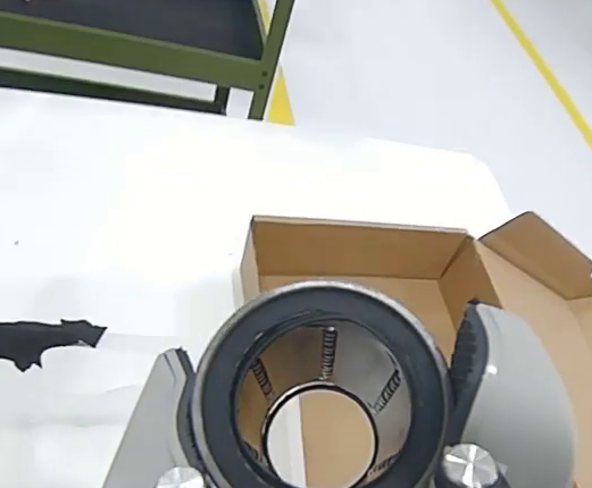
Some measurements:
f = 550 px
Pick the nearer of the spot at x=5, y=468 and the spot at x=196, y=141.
Looks like the spot at x=5, y=468.
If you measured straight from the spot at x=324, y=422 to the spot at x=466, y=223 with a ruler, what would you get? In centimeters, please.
Estimated: 31.9 cm.
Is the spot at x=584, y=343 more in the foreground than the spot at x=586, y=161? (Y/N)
Y.
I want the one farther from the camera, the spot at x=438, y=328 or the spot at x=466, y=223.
The spot at x=466, y=223, it's more distant.
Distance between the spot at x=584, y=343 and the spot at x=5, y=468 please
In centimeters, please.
About 55.1 cm, straight-line.
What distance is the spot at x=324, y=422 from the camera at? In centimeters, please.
Looks like 41.2 cm.
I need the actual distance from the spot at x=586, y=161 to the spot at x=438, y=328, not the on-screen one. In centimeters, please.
Around 196.6 cm, point to point.
